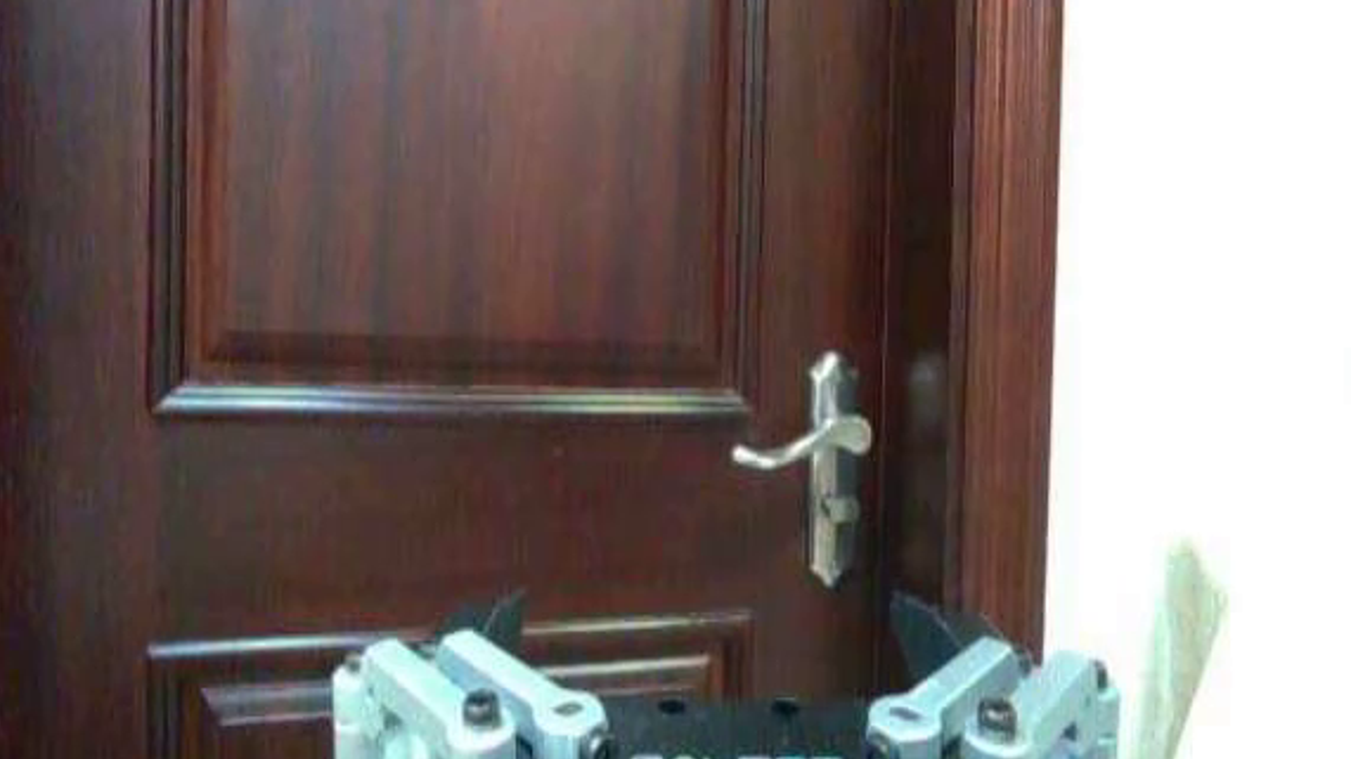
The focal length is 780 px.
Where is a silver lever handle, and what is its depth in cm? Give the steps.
Pixel: (848, 431)
Edge pixels: (732, 456), (871, 431)
Apparent size = √((871 - 732)² + (456 - 431)²) = 141 px
Real size ≈ 11.2 cm
Distance = focal length · real size / apparent size = 780 · 11.2 / 141 = 62.0 cm
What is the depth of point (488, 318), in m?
0.591
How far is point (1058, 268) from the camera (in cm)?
59.7
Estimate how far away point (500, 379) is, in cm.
59.3
